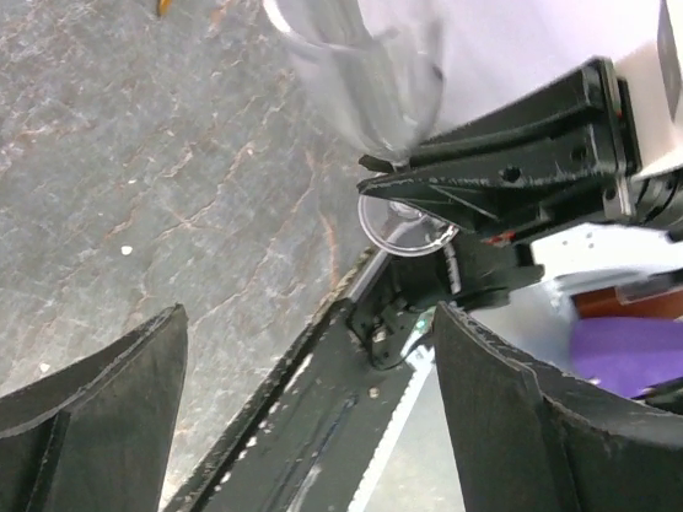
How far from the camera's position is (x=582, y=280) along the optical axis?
83.1cm

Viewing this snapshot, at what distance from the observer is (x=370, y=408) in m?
0.502

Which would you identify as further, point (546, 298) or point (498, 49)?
point (546, 298)

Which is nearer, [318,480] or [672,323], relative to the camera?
[318,480]

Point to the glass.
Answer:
(360, 42)

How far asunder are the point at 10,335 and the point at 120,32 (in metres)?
0.257

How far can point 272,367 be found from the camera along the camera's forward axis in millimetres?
442

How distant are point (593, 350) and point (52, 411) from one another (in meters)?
0.832

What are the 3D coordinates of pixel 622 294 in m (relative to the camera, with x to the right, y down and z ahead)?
(0.423, 0.058, 0.819)

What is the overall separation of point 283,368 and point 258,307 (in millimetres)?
56

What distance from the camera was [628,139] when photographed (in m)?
0.251

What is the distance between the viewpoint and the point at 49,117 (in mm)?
366

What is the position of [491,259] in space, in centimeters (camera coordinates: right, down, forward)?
(13.0, 0.3, 47.0)

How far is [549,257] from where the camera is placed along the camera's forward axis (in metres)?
0.486

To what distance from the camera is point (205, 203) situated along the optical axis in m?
0.439

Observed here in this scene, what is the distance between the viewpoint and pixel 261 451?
41.3cm

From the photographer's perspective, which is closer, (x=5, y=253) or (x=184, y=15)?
(x=5, y=253)

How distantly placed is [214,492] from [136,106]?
0.302 meters
